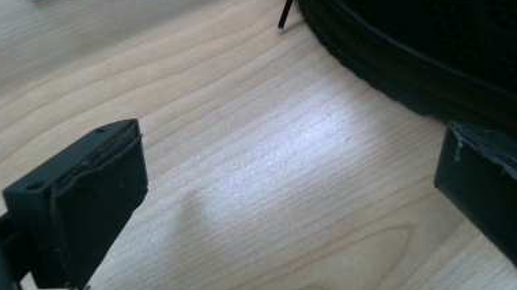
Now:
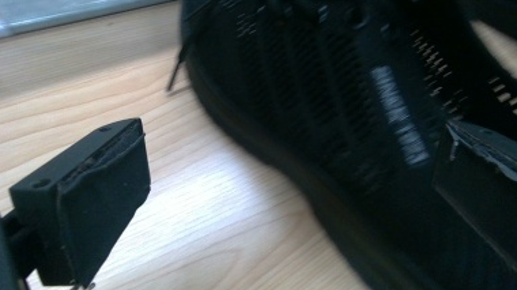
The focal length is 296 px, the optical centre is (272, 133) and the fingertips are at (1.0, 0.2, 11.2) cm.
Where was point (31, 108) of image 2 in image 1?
[126, 61]
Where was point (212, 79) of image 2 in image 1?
[346, 3]
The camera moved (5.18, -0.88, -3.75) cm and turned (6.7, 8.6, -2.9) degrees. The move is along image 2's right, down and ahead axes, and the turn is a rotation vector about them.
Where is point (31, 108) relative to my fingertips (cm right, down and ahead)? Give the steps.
Same point in image 1: (126, 61)
Lens distortion: small
Corrected for the turn = (126, 61) rotated by (-6.7, -8.6, 2.9) degrees = (74, 83)
Shift in x = 74 - 31 = 43 px
Pixels from centre = 74 - 272 = -198 px
Depth = (focal length * move right - pixels from centre * move ahead) / shift = (296 * 5.18 - (-198) * (-3.75)) / 43 = (1533.28 - 742.5) / 43 = 790.78 / 43 = 18.4 cm
Right of the camera = (x - centre x) * depth / focal length = (31 - 272) * 18.4 / 296 = -15.0 cm
Down from the camera = (y - centre y) * depth / focal length = (108 - 133) * 18.4 / 296 = -1.6 cm
Offset = (right, down, depth) - fingertips = (-15.0, -1.6, 18.4) - (1.0, 0.2, 11.2) = (-16.0, -1.8, 7.2) cm
Between the fingers? no
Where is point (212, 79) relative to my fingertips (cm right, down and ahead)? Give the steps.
Same point in image 1: (346, 3)
Lens distortion: small
Corrected for the turn = (346, 3) rotated by (-6.7, -8.6, 2.9) degrees = (303, 48)
Shift in x = 303 - 212 = 91 px
Pixels from centre = 303 - 272 = 31 px
Depth = (focal length * move right - pixels from centre * move ahead) / shift = (296 * 5.18 - 31 * (-3.75)) / 91 = (1533.28 - (-116.25)) / 91 = 1649.53 / 91 = 18.1 cm
Right of the camera = (x - centre x) * depth / focal length = (212 - 272) * 18.1 / 296 = -3.7 cm
Down from the camera = (y - centre y) * depth / focal length = (79 - 133) * 18.1 / 296 = -3.3 cm
Offset = (right, down, depth) - fingertips = (-3.7, -3.3, 18.1) - (1.0, 0.2, 11.2) = (-4.7, -3.5, 6.9) cm
Between the fingers? no
